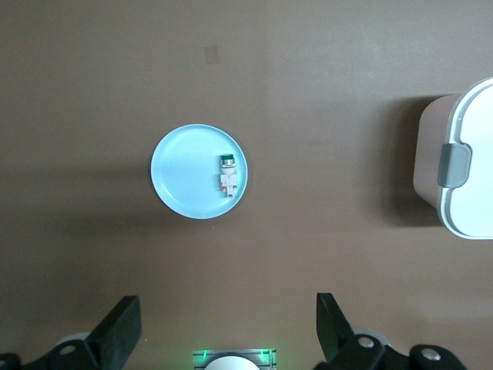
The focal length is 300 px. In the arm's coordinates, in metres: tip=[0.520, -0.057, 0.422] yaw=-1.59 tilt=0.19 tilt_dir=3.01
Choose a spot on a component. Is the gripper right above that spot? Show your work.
Component: at (227, 176)
Spot straight below the gripper: (248, 159)
Gap right in the image: about -0.038 m
Gap up in the image: about -0.023 m
Image right, in the arm's axes = (cos(yaw), sin(yaw)) = (cos(-1.59), sin(-1.59)) = (-0.019, -1.000)
Image up, in the arm's axes = (-sin(yaw), cos(yaw)) = (1.000, -0.019)
Move = gap right * image right + gap up * image up = -0.038 * (-0.019, -1.000) + (-0.023) * (1.000, -0.019) = (-0.022, 0.038) m
Goal = tip + move = (0.520, -0.057) + (-0.022, 0.038) = (0.498, -0.019) m
Distance to move = sqrt((-0.022)^2 + 0.038^2) = 0.044 m
Lined up (within 0.02 m)? 0.044 >= 0.02, so no
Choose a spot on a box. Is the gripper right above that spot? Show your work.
Box: at (463, 166)
Spot straight below the gripper: (248, 159)
Gap right in the image: about 0.313 m
Gap up in the image: about 0.014 m, ignoring height (the point only appears below the landing spot because of the viewpoint)
Image right, in the arm's axes = (cos(yaw), sin(yaw)) = (cos(-1.59), sin(-1.59)) = (-0.019, -1.000)
Image up, in the arm's axes = (-sin(yaw), cos(yaw)) = (1.000, -0.019)
Move = gap right * image right + gap up * image up = 0.313 * (-0.019, -1.000) + 0.014 * (1.000, -0.019) = (0.008, -0.313) m
Goal = tip + move = (0.520, -0.057) + (0.008, -0.313) = (0.528, -0.370) m
Distance to move = sqrt(0.008^2 + (-0.313)^2) = 0.313 m
Lined up (within 0.02 m)? 0.313 >= 0.02, so no
